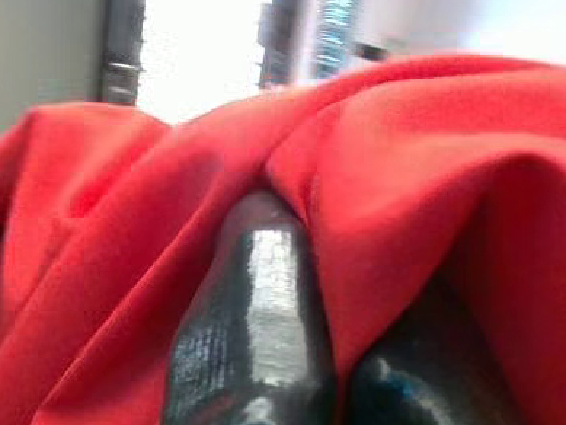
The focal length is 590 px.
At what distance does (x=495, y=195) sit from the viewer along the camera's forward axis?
0.064 metres

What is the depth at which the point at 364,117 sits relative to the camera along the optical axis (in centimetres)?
7.5

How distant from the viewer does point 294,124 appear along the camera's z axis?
0.090m

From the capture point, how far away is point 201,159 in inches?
3.89

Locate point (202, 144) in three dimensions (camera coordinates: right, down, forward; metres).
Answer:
(-0.014, -0.012, 0.099)

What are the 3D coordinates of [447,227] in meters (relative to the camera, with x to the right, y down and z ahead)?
(0.017, 0.002, 0.061)

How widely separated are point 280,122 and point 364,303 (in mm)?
40

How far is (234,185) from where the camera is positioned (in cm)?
8.7

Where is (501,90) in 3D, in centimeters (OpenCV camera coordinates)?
(3.0, -1.7, 8.4)

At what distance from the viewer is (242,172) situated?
0.087 m

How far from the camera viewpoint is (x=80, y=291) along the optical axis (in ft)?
0.325

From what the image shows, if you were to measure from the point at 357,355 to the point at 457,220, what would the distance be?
1.7cm

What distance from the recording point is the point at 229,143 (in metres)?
0.093

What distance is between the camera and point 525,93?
0.084m
